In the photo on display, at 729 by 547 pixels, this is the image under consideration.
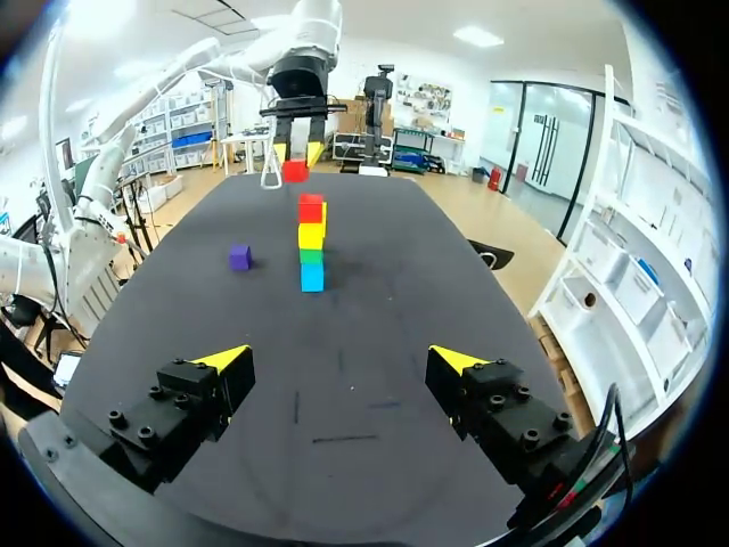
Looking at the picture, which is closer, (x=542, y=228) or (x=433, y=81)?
(x=542, y=228)

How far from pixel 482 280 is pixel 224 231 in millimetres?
509

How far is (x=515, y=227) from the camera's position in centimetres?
267.1

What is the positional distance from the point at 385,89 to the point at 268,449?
9.864 feet

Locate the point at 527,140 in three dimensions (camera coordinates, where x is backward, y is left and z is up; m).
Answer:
(-3.108, -3.344, 2.328)

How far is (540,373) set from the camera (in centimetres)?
22.7

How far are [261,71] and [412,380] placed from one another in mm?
535

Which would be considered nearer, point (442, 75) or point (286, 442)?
point (286, 442)

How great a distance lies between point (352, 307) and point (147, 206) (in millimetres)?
3207

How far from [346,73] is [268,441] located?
4993 millimetres

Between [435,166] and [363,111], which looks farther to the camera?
[435,166]

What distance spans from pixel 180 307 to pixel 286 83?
0.34 metres

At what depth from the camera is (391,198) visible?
0.65m

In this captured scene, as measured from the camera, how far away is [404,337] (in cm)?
28.1

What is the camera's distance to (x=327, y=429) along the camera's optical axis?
18.5 centimetres

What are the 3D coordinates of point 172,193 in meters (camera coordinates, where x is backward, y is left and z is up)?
(-2.606, 2.473, 1.013)

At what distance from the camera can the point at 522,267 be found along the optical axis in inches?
74.92

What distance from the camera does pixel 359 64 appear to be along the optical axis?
3.37 metres

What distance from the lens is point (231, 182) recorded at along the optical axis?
699 mm

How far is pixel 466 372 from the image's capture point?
0.228 feet

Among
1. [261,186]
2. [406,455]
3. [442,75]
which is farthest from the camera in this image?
[442,75]

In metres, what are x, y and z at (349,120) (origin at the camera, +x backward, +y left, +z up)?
(-3.590, -0.005, 2.482)

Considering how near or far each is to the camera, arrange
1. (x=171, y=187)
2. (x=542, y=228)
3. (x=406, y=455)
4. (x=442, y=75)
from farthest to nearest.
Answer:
(x=442, y=75)
(x=542, y=228)
(x=171, y=187)
(x=406, y=455)
